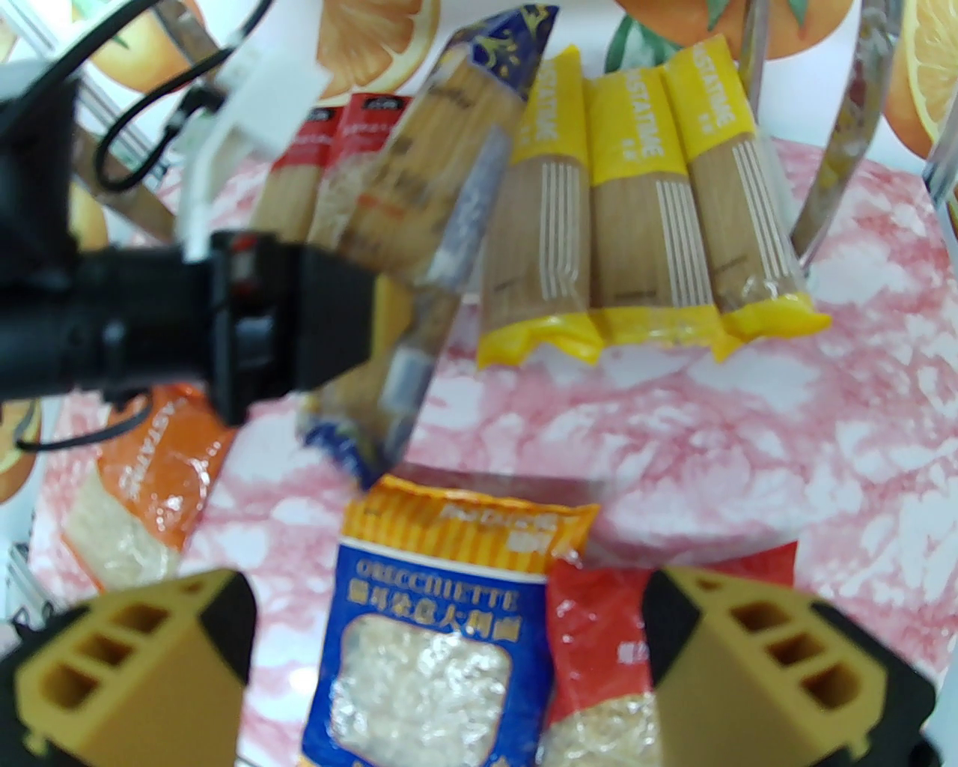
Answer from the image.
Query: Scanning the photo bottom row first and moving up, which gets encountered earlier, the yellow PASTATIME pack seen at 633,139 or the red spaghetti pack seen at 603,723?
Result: the red spaghetti pack
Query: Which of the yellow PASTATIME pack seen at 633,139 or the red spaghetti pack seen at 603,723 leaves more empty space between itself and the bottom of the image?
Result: the yellow PASTATIME pack
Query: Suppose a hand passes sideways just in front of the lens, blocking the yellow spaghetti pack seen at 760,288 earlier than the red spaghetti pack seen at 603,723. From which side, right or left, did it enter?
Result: right
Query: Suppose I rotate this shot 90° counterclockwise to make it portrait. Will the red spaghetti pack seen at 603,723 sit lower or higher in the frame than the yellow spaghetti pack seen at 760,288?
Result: lower
